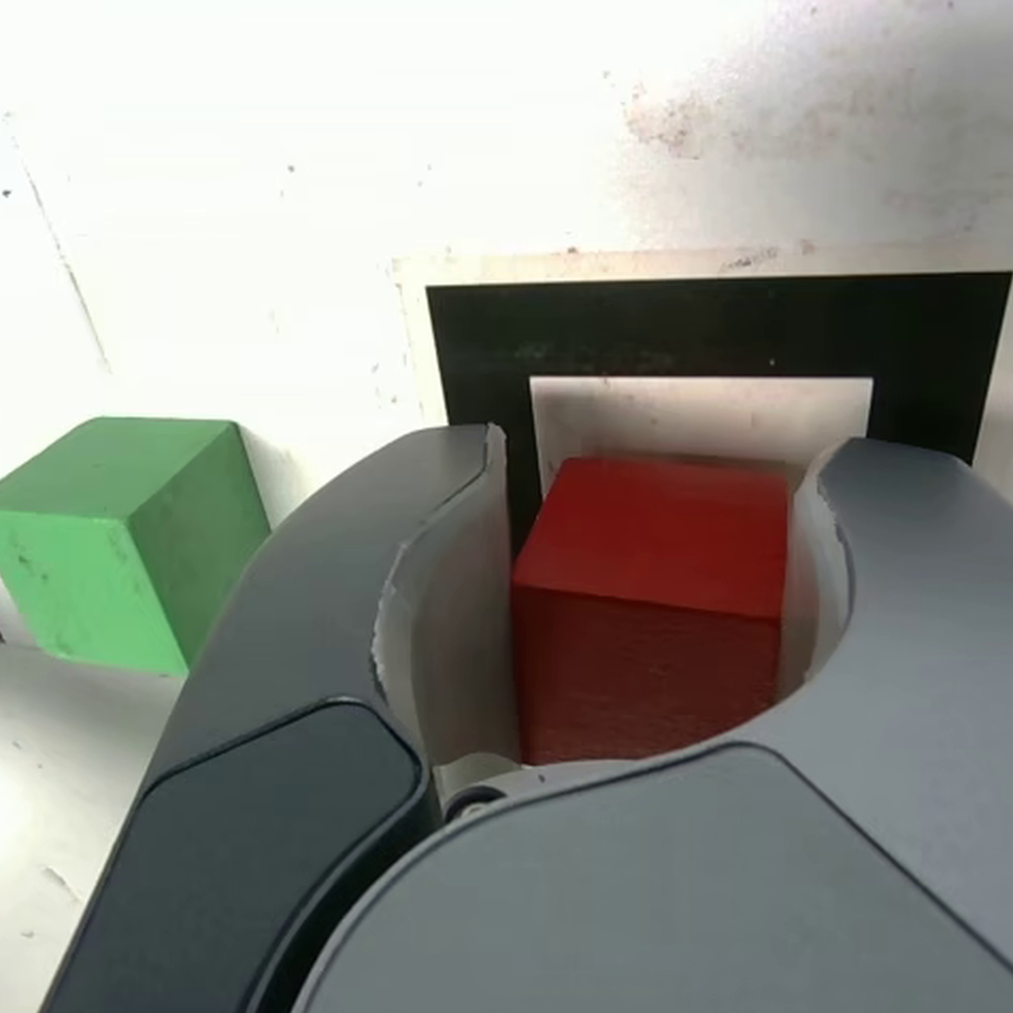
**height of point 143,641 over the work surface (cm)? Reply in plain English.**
It's 4.0 centimeters up.

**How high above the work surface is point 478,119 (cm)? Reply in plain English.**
It's 0.0 centimeters up.

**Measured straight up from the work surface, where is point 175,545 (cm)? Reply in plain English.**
It's 3.1 centimeters up.

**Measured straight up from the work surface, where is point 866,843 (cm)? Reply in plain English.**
Its height is 10.4 centimeters.

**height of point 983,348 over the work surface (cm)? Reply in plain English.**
It's 0.0 centimeters up.

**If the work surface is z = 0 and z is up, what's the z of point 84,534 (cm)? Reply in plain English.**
It's 4.0 centimeters up.

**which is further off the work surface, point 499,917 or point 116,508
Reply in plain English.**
Point 499,917 is higher.

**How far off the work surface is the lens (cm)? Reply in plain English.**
The camera is at 14.2 centimeters.

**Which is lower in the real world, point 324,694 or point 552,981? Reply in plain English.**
It's point 324,694.

